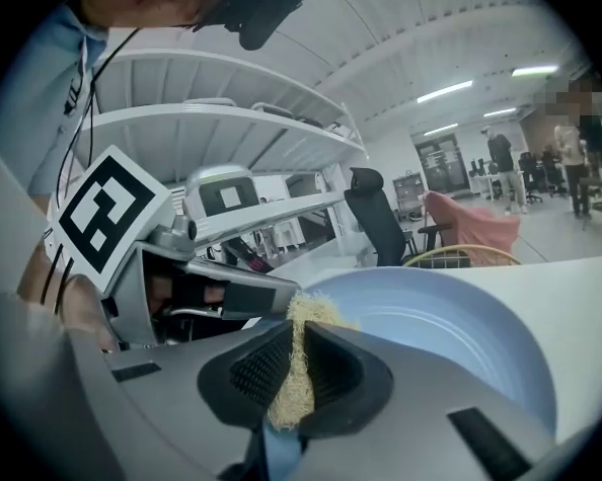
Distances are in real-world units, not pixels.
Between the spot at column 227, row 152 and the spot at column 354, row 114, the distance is 134.1 inches.
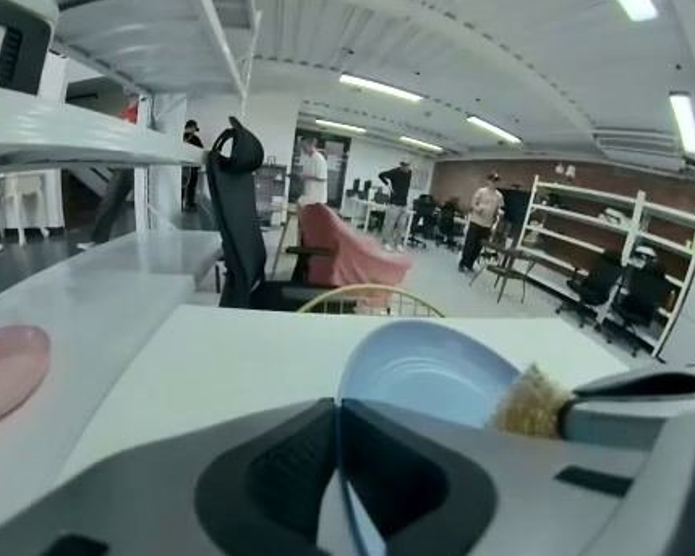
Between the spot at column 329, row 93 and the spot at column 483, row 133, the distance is 131.9 inches.
